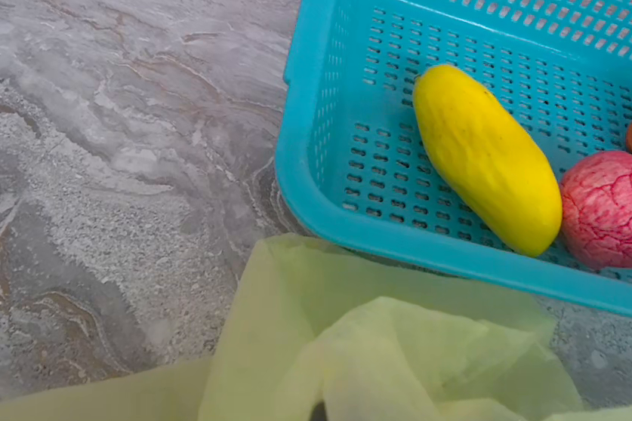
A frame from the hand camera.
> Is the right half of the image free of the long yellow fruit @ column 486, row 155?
no
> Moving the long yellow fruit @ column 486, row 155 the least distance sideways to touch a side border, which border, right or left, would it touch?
right
